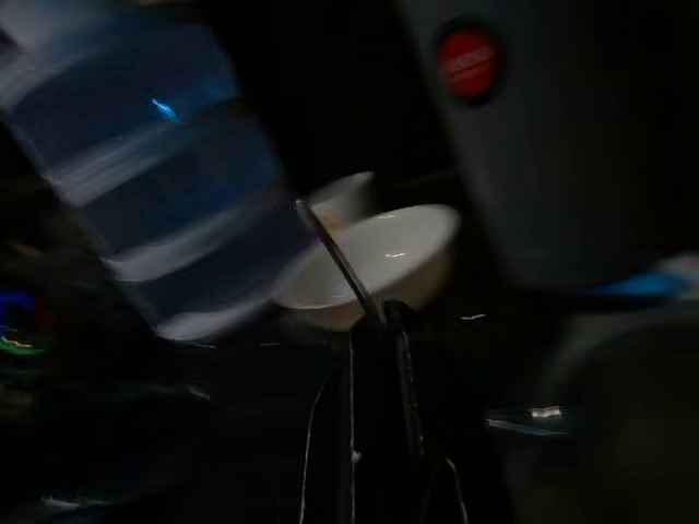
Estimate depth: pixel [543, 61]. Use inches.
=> Roughly 8.4in.
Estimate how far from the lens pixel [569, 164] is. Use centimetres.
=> Roughly 22.9cm.
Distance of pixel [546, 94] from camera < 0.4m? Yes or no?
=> Yes.
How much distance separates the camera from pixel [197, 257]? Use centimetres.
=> Roughly 44.2cm.
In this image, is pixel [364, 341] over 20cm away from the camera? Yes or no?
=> No.
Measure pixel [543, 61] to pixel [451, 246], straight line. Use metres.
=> Roughly 0.153m.
